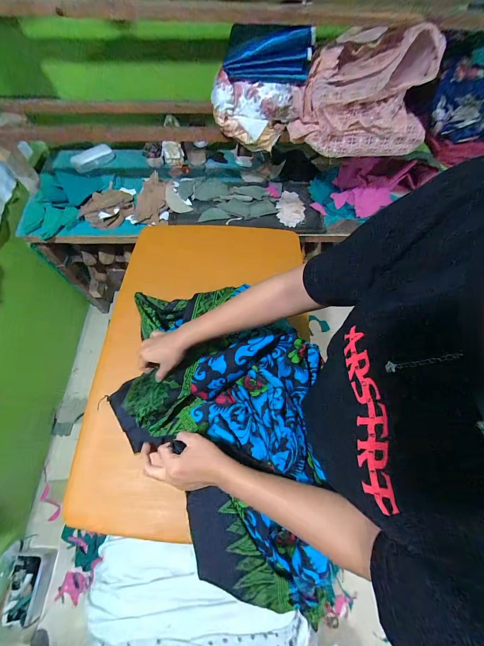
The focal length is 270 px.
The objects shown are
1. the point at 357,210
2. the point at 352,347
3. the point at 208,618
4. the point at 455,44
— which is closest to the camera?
the point at 352,347

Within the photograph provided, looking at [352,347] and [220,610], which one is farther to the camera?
[220,610]

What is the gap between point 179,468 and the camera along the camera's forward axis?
1.264 ft

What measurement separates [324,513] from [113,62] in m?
1.285

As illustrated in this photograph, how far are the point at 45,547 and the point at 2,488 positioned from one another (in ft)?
0.917

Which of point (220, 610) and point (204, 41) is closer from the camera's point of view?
point (220, 610)

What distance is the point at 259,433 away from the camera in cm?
52.6

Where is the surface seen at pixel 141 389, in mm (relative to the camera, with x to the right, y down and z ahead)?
(-206, 135, 557)

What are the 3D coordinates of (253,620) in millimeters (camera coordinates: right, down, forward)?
(22, 562, 516)

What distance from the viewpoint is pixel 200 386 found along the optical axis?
53.7 centimetres

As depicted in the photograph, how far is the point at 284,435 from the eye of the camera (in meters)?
0.494

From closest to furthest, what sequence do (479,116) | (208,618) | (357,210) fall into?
1. (208,618)
2. (479,116)
3. (357,210)

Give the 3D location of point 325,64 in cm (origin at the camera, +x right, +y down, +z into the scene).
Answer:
(18.6, -57.7, 61.1)

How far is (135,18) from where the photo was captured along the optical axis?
0.594 meters

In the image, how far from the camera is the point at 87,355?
1.392m

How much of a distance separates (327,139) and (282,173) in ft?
1.154

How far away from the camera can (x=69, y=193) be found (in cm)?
94.6

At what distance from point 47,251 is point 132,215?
14.48 inches

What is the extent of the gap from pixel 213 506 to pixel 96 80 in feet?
4.307

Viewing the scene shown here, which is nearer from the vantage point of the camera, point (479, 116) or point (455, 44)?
point (455, 44)

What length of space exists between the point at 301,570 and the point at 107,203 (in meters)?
1.092

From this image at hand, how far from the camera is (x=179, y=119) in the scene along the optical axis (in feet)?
3.063

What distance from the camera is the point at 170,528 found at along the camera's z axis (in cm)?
48.6
